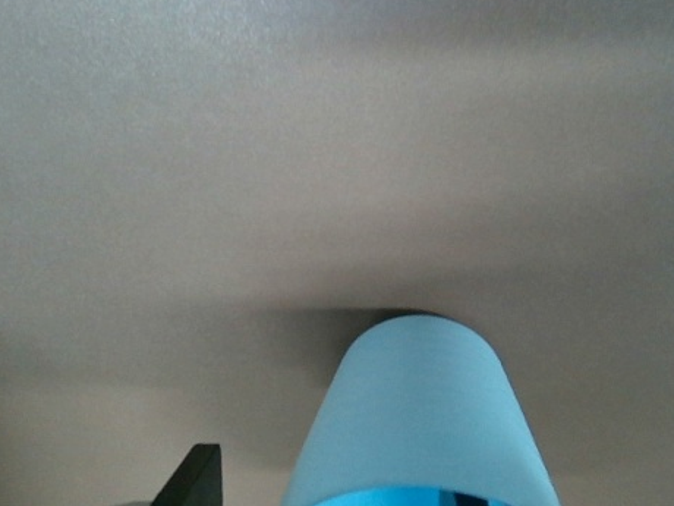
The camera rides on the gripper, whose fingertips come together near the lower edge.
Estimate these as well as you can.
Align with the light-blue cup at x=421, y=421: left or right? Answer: Right.
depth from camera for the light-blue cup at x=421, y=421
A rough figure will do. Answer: Approx. 0.13m.
